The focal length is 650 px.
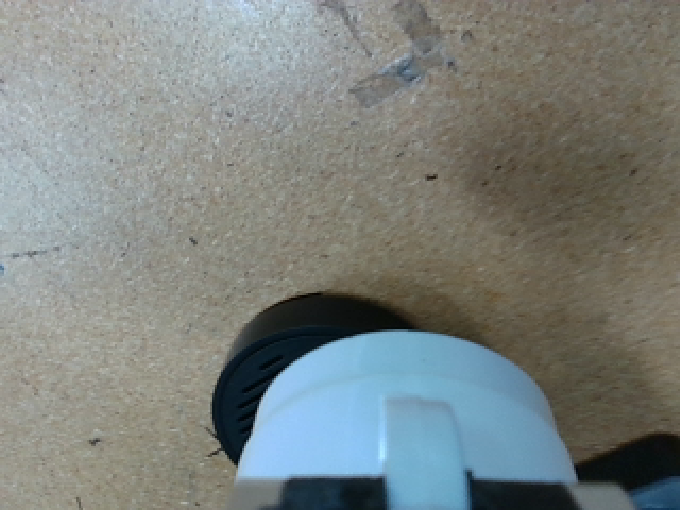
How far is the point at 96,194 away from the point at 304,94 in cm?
11.4

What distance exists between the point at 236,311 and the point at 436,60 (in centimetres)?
15.9

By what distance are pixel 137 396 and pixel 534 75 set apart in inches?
10.58

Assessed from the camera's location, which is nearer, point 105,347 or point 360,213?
point 360,213

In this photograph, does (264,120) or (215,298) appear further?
(215,298)

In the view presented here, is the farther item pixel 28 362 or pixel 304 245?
pixel 28 362

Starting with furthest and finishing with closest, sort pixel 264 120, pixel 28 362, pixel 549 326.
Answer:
pixel 28 362 → pixel 549 326 → pixel 264 120

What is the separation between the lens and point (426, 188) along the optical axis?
296mm

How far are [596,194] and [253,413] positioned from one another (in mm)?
194

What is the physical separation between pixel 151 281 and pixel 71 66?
0.109 meters

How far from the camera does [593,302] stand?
31.6cm

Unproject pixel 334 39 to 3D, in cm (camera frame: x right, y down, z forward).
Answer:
(-0.7, -8.9, 27.0)

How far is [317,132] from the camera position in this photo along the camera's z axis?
0.947ft

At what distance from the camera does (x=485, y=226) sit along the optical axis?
0.302 m

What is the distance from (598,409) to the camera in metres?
0.345

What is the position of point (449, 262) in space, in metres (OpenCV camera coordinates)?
(0.047, 0.004, 0.312)

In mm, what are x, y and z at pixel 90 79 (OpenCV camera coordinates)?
(-114, -76, 286)

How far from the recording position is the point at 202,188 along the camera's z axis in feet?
1.003

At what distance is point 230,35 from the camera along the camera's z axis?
273 mm

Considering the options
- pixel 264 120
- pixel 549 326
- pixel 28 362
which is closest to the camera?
pixel 264 120

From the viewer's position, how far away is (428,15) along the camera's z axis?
0.863ft

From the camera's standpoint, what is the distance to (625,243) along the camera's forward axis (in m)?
0.300
